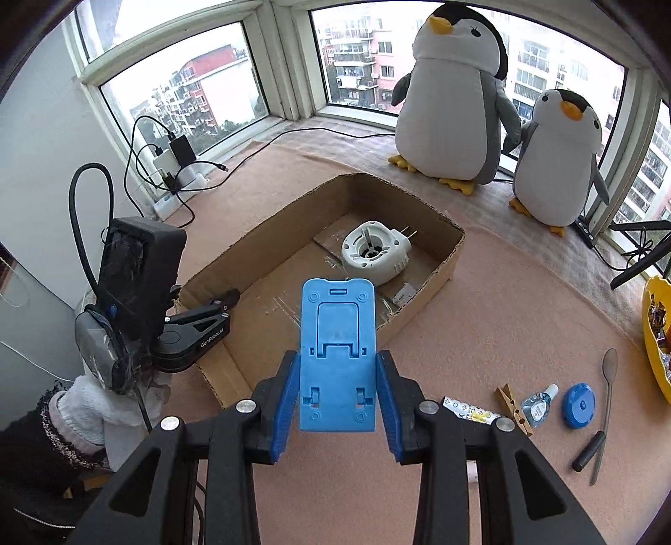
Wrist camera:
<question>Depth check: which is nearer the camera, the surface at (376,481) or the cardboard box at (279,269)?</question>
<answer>the surface at (376,481)</answer>
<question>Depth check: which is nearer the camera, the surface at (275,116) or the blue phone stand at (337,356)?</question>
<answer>the blue phone stand at (337,356)</answer>
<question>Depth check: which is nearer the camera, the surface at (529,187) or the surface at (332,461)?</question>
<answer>the surface at (332,461)</answer>
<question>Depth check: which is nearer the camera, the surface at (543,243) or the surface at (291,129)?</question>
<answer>the surface at (543,243)</answer>
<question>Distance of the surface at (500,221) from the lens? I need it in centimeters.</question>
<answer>around 31.0 cm</answer>
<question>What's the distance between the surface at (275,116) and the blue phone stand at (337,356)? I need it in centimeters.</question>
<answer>around 70.2 cm</answer>
